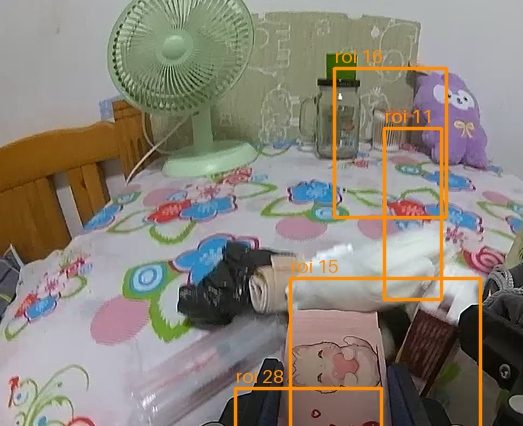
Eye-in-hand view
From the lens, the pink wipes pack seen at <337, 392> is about 3.9 inches away.
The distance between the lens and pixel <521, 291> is 3.6 inches.
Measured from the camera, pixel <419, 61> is 23.7 inches away.
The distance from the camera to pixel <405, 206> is 14.8 inches.
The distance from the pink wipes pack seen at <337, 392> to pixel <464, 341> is 2.0 inches.
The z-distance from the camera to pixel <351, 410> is 3.7 inches.
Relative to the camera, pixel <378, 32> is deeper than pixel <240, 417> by 20.1 inches.
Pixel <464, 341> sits 3.8 inches from the camera.
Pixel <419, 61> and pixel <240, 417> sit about 28.7 inches from each other.
